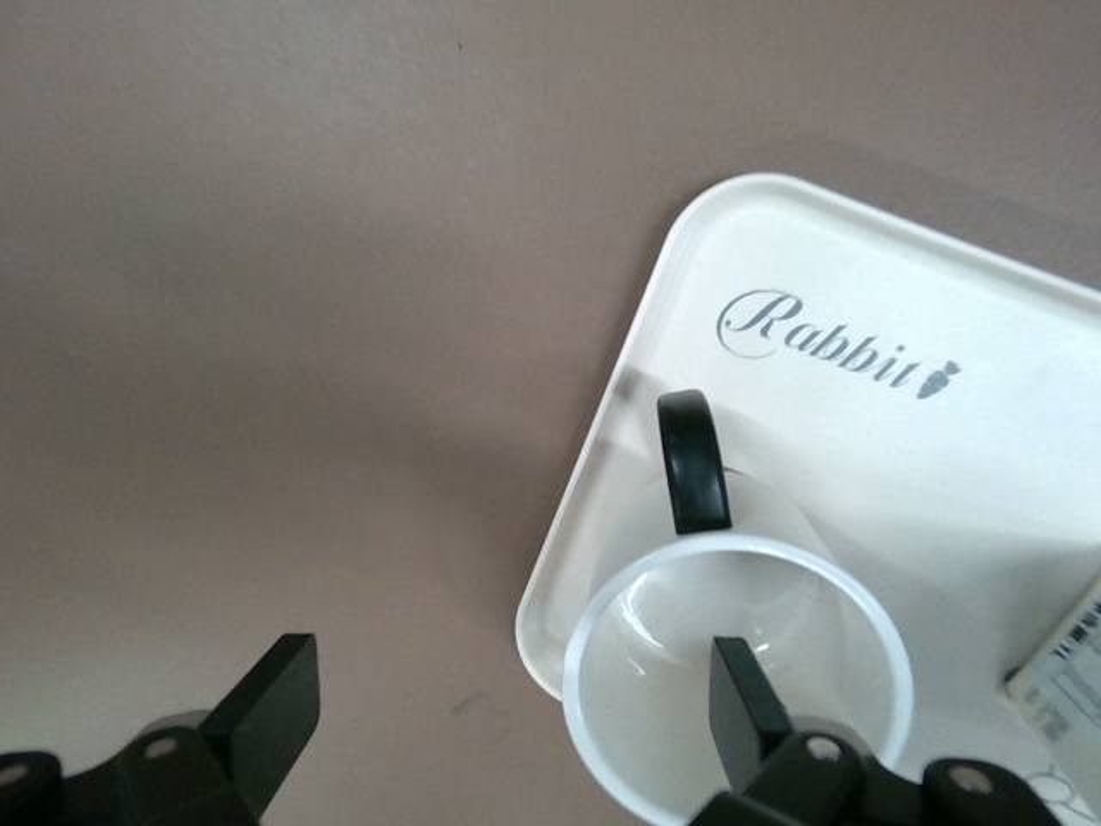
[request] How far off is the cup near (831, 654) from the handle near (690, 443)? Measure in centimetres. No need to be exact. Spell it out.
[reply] Eleven centimetres
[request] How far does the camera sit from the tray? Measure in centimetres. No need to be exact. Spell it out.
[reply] Twenty-five centimetres
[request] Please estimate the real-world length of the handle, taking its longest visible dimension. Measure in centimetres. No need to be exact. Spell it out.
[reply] Four centimetres
